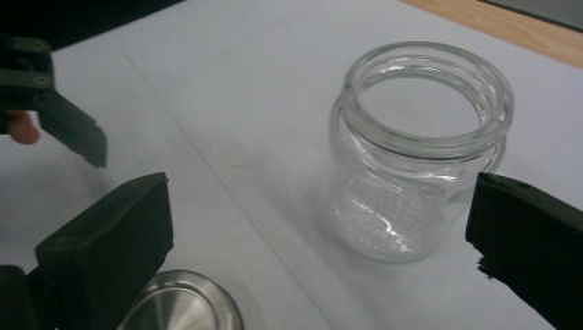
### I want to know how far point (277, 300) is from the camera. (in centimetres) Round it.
17 centimetres

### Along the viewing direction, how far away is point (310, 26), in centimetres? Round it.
35 centimetres

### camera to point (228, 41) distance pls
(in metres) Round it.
0.34 metres

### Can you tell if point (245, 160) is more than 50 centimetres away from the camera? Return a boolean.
false

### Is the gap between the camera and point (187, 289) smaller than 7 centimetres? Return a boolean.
false

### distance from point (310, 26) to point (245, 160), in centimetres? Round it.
20 centimetres

